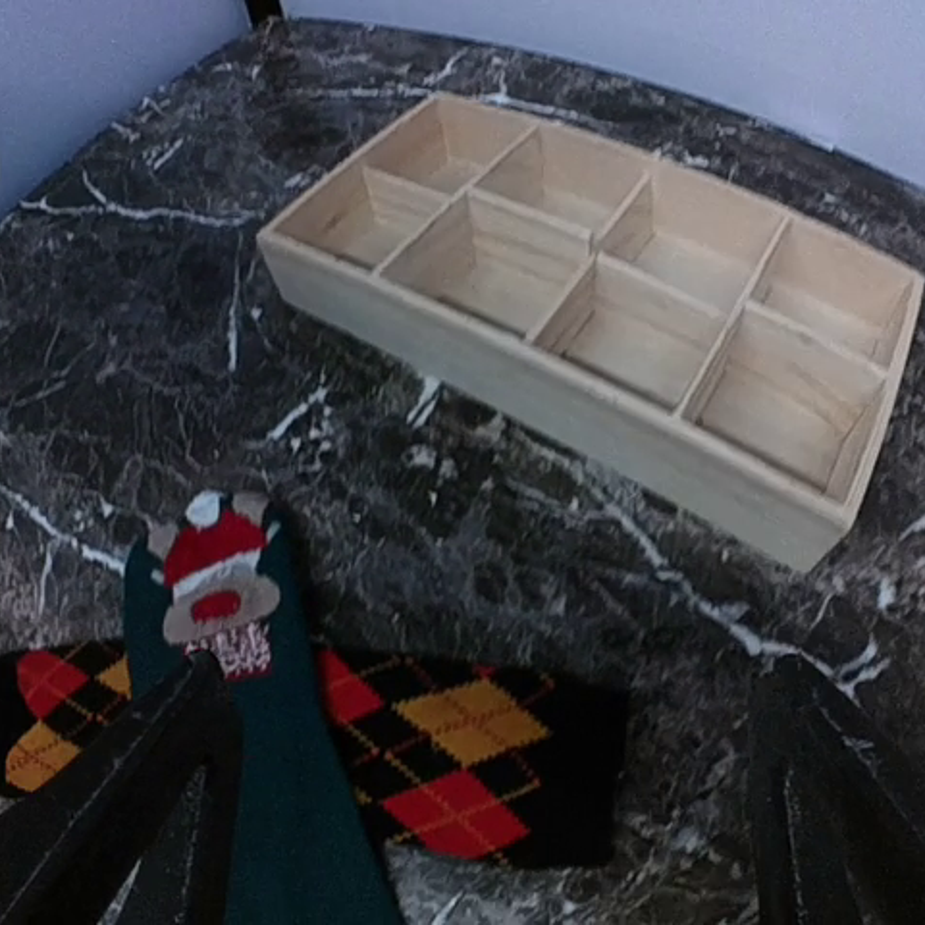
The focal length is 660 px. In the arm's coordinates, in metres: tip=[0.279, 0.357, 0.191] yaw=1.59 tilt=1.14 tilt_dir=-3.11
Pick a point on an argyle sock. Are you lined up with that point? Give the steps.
Argyle sock: pixel (555, 779)
Where the gripper would land if it went straight down: (513, 777)
Gap right in the image ~ 0.016 m
Gap up in the image ~ -0.001 m
Image right, in the arm's axes = (cos(yaw), sin(yaw)) = (cos(1.59), sin(1.59)) = (-0.019, 1.000)
Image up, in the arm's axes = (-sin(yaw), cos(yaw)) = (-1.000, -0.019)
Move = gap right * image right + gap up * image up = 0.016 * (-0.019, 1.000) + (-0.001) * (-1.000, -0.019) = (0.001, 0.016) m
New position = tip + move = (0.279, 0.357) + (0.001, 0.016) = (0.280, 0.373) m
Distance to move = sqrt(0.001**2 + 0.016**2) = 0.016 m
Lined up (within 0.02 m)? 0.016 < 0.02, so yes
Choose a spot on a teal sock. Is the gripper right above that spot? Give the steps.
Teal sock: pixel (209, 579)
Where the gripper would land if it went straight down: (513, 777)
Gap right in the image ~ -0.130 m
Gap up in the image ~ 0.077 m
Image right, in the arm's axes = (cos(yaw), sin(yaw)) = (cos(1.59), sin(1.59)) = (-0.019, 1.000)
Image up, in the arm's axes = (-sin(yaw), cos(yaw)) = (-1.000, -0.019)
Move = gap right * image right + gap up * image up = -0.130 * (-0.019, 1.000) + 0.077 * (-1.000, -0.019) = (-0.075, -0.131) m
New position = tip + move = (0.279, 0.357) + (-0.075, -0.131) = (0.204, 0.226) m
Distance to move = sqrt((-0.075)**2 + (-0.131)**2) = 0.151 m
Lined up (within 0.02 m)? 0.151 >= 0.02, so no
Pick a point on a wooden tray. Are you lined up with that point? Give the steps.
Wooden tray: pixel (663, 318)
Where the gripper would land if it went straight down: (513, 777)
Gap right in the image ~ 0.078 m
Gap up in the image ~ 0.204 m
Image right, in the arm's axes = (cos(yaw), sin(yaw)) = (cos(1.59), sin(1.59)) = (-0.019, 1.000)
Image up, in the arm's axes = (-sin(yaw), cos(yaw)) = (-1.000, -0.019)
Move = gap right * image right + gap up * image up = 0.078 * (-0.019, 1.000) + 0.204 * (-1.000, -0.019) = (-0.205, 0.074) m
New position = tip + move = (0.279, 0.357) + (-0.205, 0.074) = (0.074, 0.431) m
Distance to move = sqrt((-0.205)**2 + 0.074**2) = 0.218 m
Lined up (within 0.02 m)? 0.218 >= 0.02, so no
